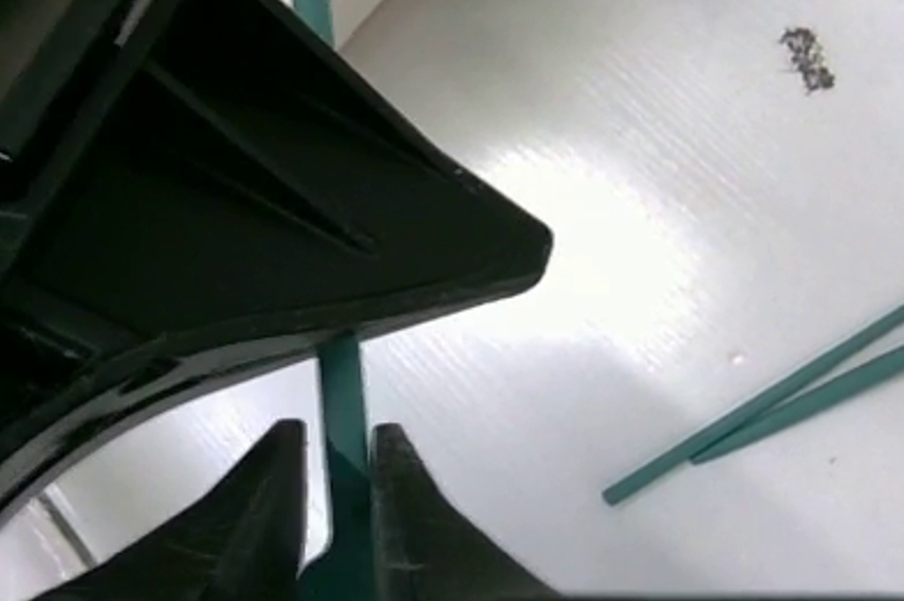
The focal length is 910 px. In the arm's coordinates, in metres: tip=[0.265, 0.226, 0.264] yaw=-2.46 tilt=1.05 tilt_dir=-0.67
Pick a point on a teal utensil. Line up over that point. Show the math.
Teal utensil: pixel (831, 359)
Spot straight below the gripper: (336, 440)
Gap right in the picture ≈ 0.097 m
Gap up in the picture ≈ 0.034 m
Picture right, in the arm's axes = (cos(yaw), sin(yaw)) = (cos(-2.46), sin(-2.46)) = (-0.777, -0.630)
Picture up, in the arm's axes = (-sin(yaw), cos(yaw)) = (0.630, -0.777)
Move = gap right · picture right + gap up · picture up = 0.097 · (-0.777, -0.630) + 0.034 · (0.630, -0.777) = (-0.054, -0.088) m
Goal = tip + move = (0.265, 0.226) + (-0.054, -0.088) = (0.211, 0.138) m
Length of the move = √((-0.054)² + (-0.088)²) = 0.103 m
Already lined up (within 0.02 m)? 0.103 ≥ 0.02, so no
